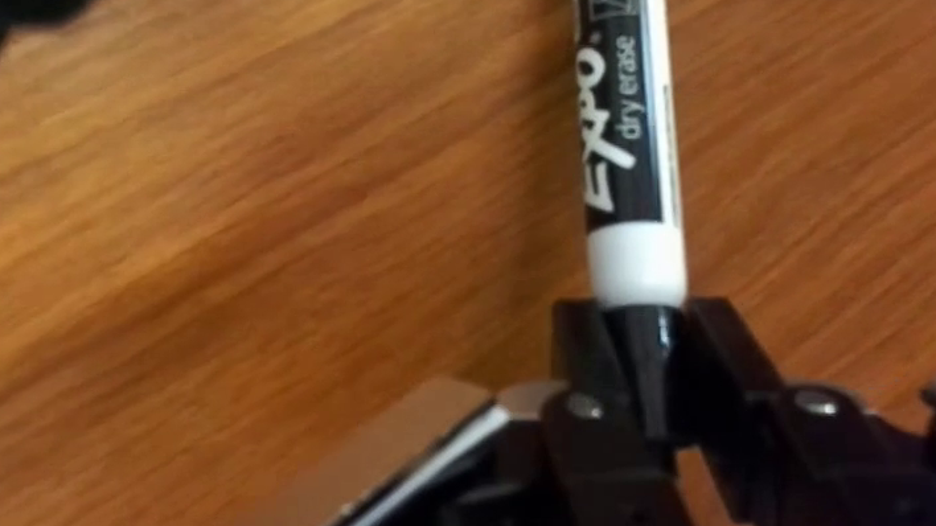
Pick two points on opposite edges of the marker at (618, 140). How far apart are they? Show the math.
Actual span ≈ 1.6 cm
Edge pixels: (582, 143), (673, 137)
Span in pixels = √((673 - 582)² + (143 - 137)²) = 91 px
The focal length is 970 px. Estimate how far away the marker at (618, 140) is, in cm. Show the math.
Depth = focal length · actual span / span in pixels = 970 · 1.6 / 91 = 17.1 cm
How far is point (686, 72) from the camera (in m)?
0.212
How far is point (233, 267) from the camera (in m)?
0.193
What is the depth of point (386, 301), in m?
0.201
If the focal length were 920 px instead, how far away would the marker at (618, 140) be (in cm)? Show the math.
Depth = focal length · actual span / span in pixels = 920 · 1.6 / 91 = 16.2 cm
